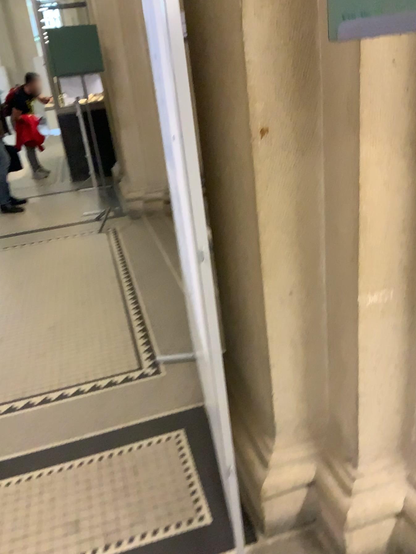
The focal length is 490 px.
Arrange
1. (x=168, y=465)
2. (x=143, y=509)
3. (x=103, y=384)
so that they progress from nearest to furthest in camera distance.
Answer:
(x=143, y=509) < (x=168, y=465) < (x=103, y=384)

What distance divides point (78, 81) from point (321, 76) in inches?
152

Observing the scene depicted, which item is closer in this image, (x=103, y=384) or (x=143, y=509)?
(x=143, y=509)

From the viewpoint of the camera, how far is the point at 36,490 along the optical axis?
1.89 metres

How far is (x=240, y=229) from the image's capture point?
4.61 feet

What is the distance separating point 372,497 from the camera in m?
1.40

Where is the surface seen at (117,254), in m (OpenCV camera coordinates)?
(-0.76, -0.19, 4.17)

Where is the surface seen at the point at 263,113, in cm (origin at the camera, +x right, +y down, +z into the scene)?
(13, -39, 117)

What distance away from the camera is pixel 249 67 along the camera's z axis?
112 centimetres

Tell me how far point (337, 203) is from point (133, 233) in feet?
11.9

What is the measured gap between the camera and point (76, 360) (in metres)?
2.72

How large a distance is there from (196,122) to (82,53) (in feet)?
11.1

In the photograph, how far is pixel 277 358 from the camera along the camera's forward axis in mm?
1459

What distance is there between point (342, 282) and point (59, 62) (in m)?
4.10

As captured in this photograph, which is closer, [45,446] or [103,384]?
[45,446]

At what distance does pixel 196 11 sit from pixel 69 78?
3.46m

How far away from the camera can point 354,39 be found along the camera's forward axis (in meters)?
0.78

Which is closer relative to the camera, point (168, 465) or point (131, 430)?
point (168, 465)

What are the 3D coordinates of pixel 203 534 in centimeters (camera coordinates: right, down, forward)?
(-2, 85, 163)

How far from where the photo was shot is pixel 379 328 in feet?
4.15

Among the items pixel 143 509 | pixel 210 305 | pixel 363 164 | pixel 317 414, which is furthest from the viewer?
pixel 143 509

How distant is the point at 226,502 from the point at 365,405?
572mm

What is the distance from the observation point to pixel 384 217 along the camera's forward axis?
114 cm
